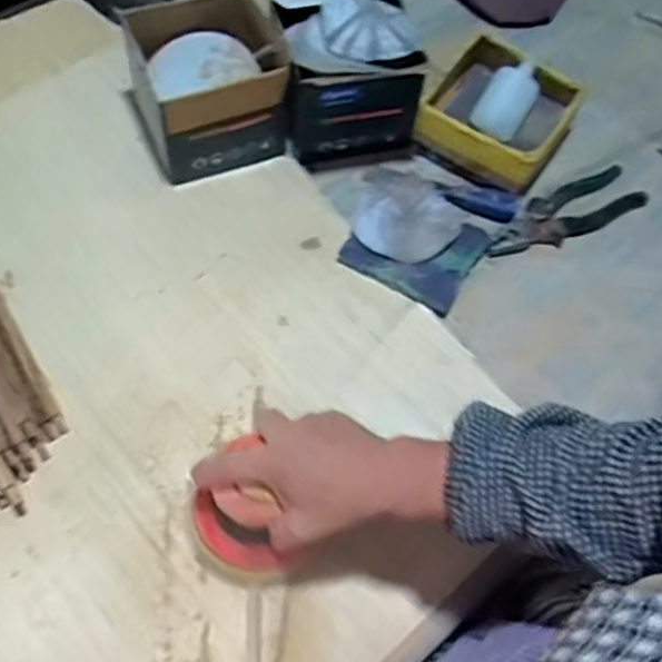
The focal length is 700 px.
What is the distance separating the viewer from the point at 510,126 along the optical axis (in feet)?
2.579

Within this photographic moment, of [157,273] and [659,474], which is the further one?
[157,273]

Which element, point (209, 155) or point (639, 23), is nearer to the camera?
point (209, 155)

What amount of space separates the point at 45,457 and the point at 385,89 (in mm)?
458

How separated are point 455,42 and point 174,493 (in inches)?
25.91

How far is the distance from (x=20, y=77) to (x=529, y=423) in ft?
2.143

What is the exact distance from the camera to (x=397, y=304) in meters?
0.661

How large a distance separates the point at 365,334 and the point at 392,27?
0.285 meters

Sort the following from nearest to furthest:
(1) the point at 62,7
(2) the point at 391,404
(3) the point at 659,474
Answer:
(3) the point at 659,474 < (2) the point at 391,404 < (1) the point at 62,7

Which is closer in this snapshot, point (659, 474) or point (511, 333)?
point (659, 474)

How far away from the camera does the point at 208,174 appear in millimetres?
708

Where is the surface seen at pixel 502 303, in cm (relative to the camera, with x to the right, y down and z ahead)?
(16.1, -2.6, 65.8)

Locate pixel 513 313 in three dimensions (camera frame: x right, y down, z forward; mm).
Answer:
(170, -17, 652)

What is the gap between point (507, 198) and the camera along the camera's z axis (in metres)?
0.705

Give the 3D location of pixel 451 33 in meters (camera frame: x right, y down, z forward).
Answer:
(0.152, -0.376, 0.887)

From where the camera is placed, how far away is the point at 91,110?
74.7 centimetres

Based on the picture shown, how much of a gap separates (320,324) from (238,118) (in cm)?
21.5

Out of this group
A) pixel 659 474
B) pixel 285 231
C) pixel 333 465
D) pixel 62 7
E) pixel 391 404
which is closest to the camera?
pixel 659 474

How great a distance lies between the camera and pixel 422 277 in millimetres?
661

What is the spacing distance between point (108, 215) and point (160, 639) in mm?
399

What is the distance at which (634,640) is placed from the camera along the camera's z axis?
257 mm

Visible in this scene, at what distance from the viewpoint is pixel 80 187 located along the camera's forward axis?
710mm

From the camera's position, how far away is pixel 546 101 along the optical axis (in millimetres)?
744
